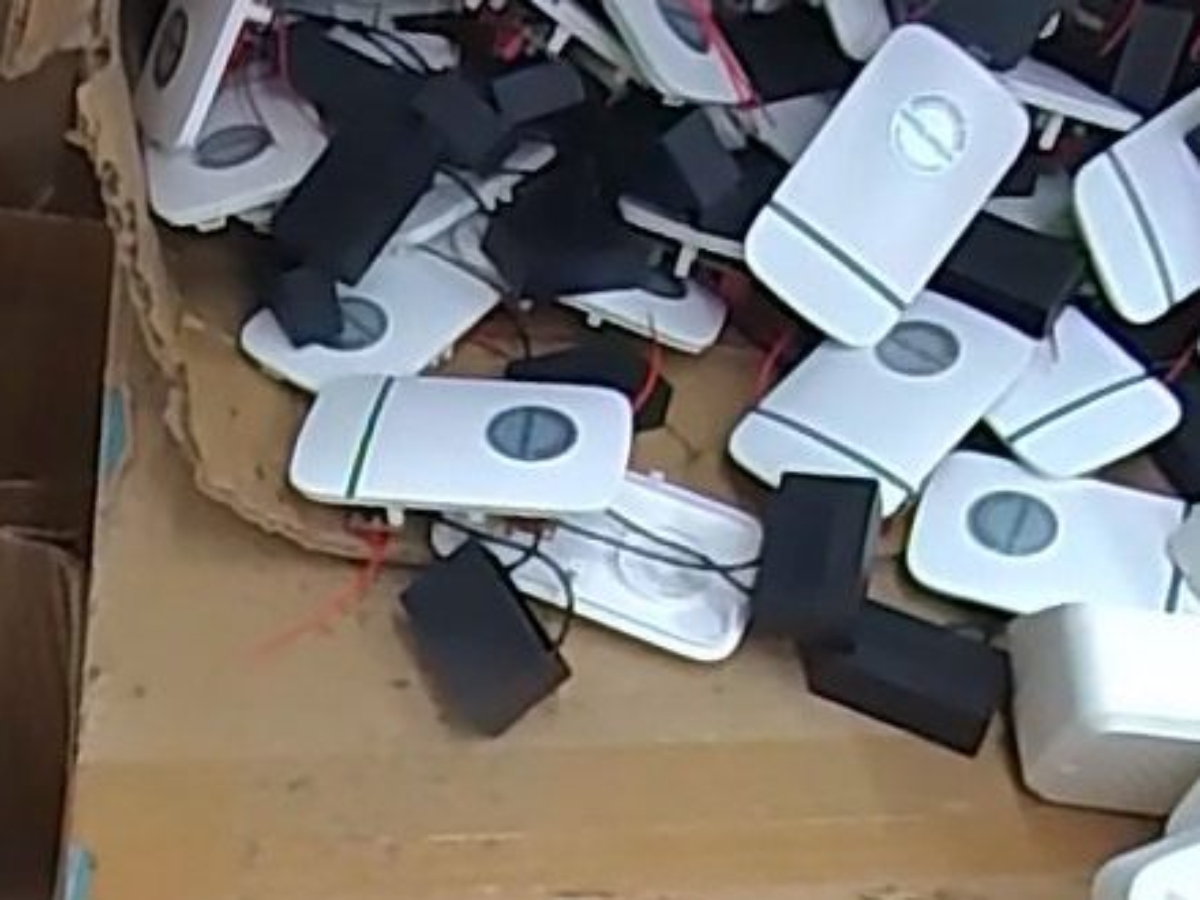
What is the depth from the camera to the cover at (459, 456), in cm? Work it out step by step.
Edges: (293, 445), (631, 450)
Physical size across the line of sight ≈ 10.0 cm
Apparent size = sqrt((631 - 293)^2 + (450 - 445)^2) = 338 px
Focal length ≈ 1590 px
Depth = focal length * physical size / apparent size = 1590 * 10.0 / 338 = 47.0 cm
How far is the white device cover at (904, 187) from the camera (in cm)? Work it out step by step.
Edges: (976, 59), (791, 312)
Physical size across the line of sight ≈ 10.1 cm
Apparent size = sqrt((976 - 791)^2 + (312 - 59)^2) = 313 px
Depth = focal length * physical size / apparent size = 1590 * 10.1 / 313 = 51.3 cm
